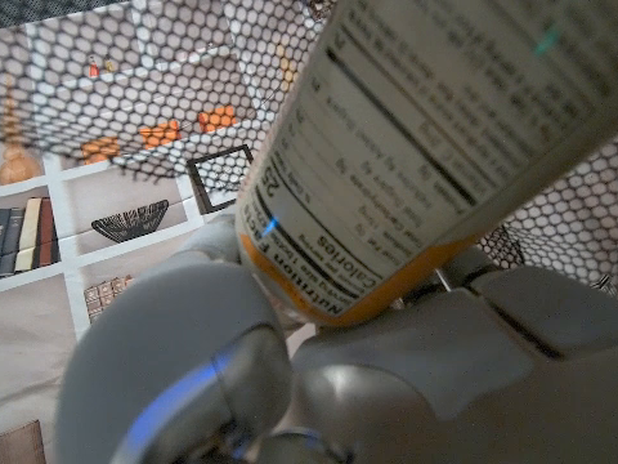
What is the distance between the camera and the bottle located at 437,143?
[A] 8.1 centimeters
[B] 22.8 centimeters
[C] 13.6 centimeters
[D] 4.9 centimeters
D
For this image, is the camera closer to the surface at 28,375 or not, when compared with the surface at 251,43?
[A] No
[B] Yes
B
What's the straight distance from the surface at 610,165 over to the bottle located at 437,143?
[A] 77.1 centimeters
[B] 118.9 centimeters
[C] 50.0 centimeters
A
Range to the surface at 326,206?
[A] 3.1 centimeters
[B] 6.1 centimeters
B
